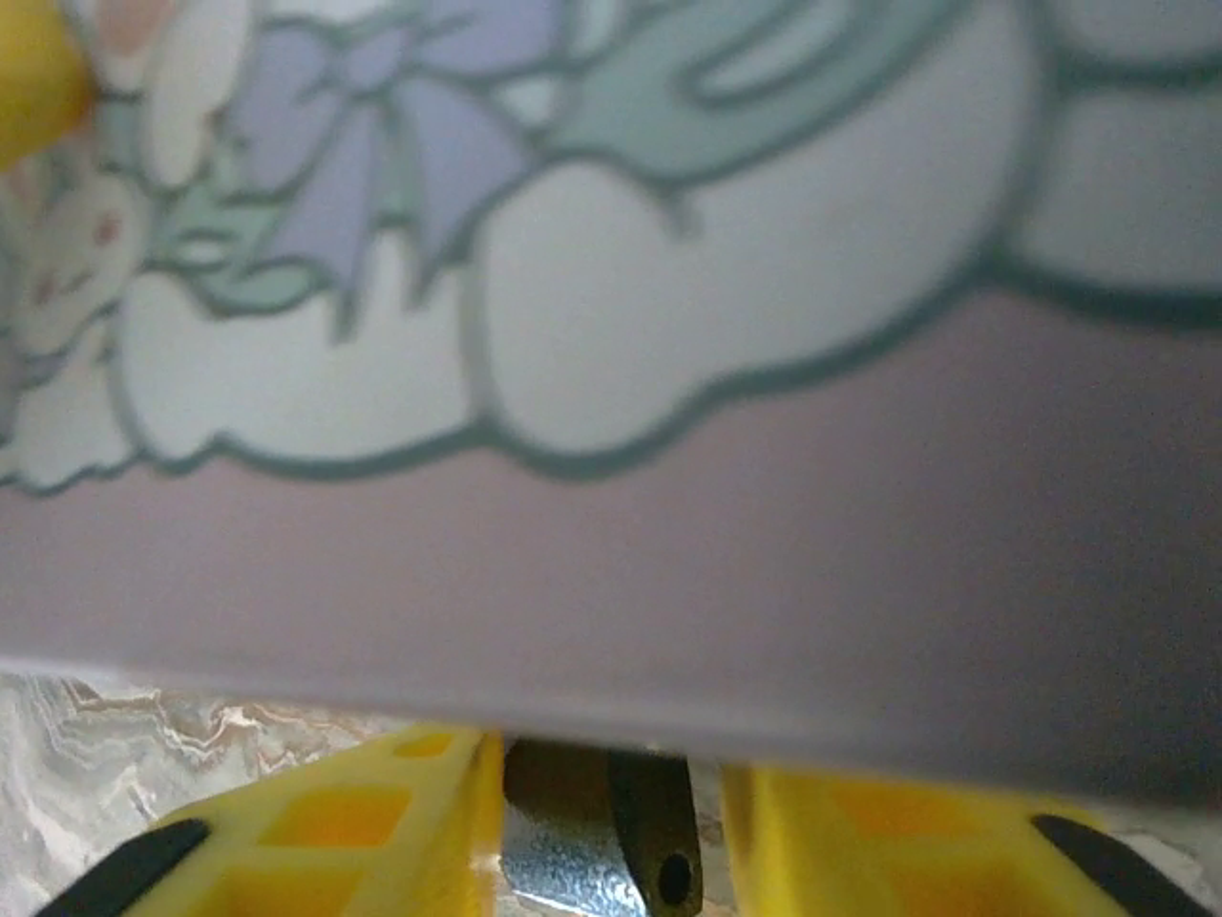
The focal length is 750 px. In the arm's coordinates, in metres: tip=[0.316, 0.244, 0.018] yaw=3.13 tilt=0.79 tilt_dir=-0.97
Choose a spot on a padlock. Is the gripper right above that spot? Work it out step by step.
Padlock: at (650, 841)
Where the gripper would land: (622, 741)
Offset right in the image ≈ 0.006 m
Offset up in the image ≈ -0.010 m
Image right, in the arm's axes = (cos(yaw), sin(yaw)) = (cos(3.13), sin(3.13)) = (-1.000, 0.012)
Image up, in the arm's axes = (-sin(yaw), cos(yaw)) = (-0.012, -1.000)
Move = offset right × image right + offset up × image up = 0.006 × (-1.000, 0.012) + (-0.010) × (-0.012, -1.000) = (-0.006, 0.010) m
New position = tip + move = (0.316, 0.244) + (-0.006, 0.010) = (0.310, 0.254) m
Distance to move = √((-0.006)² + 0.010²) = 0.012 m
Lined up (within 0.02 m)? 0.012 < 0.02, so yes
